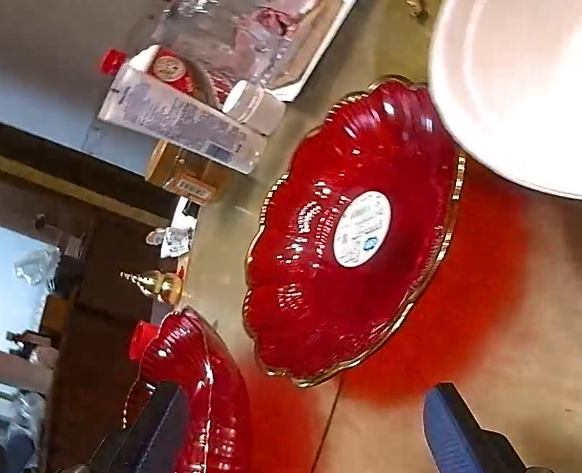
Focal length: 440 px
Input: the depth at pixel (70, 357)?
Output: 114.2 centimetres.
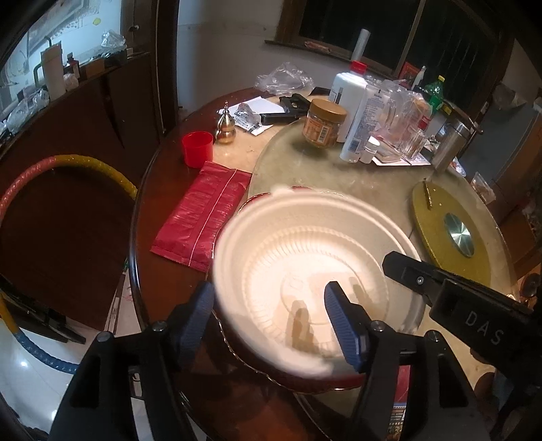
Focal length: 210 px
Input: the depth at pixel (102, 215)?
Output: 70.5 centimetres.
